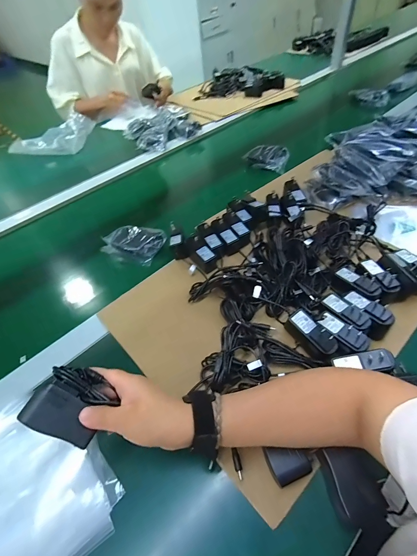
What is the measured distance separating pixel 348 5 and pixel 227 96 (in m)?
0.642

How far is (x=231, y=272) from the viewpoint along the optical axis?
19.98 inches

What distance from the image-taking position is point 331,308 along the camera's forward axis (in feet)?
1.376

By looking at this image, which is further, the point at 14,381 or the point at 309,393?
the point at 14,381

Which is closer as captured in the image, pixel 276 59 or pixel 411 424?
pixel 411 424

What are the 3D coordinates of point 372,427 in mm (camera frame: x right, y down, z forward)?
(162, 148, 280)

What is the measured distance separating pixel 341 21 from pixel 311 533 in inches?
69.85

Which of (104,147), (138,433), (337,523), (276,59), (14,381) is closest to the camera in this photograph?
(138,433)

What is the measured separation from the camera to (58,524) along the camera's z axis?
1.029 feet

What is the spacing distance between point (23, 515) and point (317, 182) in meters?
0.740

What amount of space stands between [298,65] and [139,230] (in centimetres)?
163.2

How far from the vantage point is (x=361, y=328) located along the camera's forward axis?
1.290 feet

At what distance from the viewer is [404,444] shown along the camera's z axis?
228 mm

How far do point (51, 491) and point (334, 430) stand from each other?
1.088ft

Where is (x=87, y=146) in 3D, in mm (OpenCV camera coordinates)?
(-484, -526, 1136)

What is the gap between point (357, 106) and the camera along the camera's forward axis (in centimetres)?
107.3

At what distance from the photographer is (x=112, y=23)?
3.443ft

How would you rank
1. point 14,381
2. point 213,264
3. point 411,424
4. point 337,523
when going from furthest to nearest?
point 213,264
point 14,381
point 337,523
point 411,424

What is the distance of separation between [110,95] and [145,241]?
858 mm

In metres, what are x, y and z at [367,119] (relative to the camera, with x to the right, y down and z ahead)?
(0.607, -0.604, 1.079)

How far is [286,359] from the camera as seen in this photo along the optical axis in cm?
40.0

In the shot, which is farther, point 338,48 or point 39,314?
point 338,48

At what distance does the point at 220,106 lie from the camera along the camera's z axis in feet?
3.845
